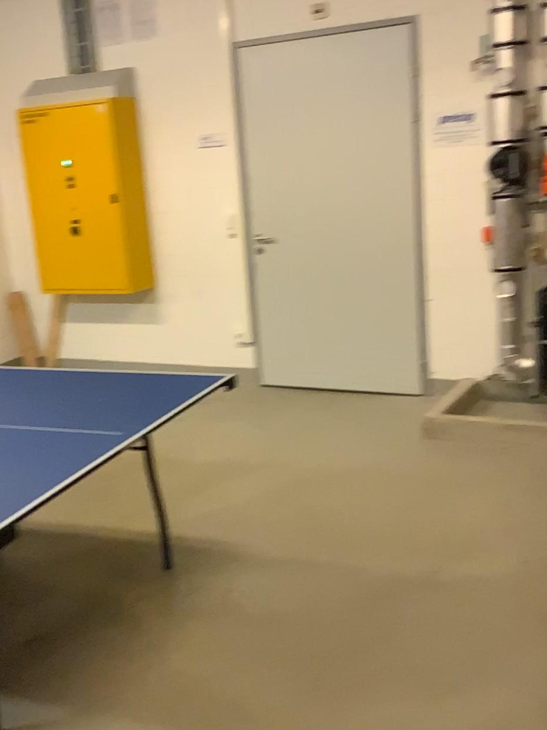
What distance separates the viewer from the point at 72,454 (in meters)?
2.79

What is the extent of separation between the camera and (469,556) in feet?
12.0

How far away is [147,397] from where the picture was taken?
3361mm

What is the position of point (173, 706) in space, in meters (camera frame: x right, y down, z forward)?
(-0.30, 1.02, 2.81)

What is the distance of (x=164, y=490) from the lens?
15.1 feet

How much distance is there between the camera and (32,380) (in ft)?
12.4

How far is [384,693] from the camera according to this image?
111 inches

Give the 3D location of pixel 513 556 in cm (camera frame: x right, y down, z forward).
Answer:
(91, 72, 363)

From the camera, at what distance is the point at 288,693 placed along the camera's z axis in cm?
285

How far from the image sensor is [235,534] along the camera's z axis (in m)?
4.00

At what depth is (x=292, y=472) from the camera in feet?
15.4

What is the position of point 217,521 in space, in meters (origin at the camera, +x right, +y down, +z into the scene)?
(-0.25, 0.69, 4.15)

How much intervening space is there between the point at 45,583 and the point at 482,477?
2037 millimetres
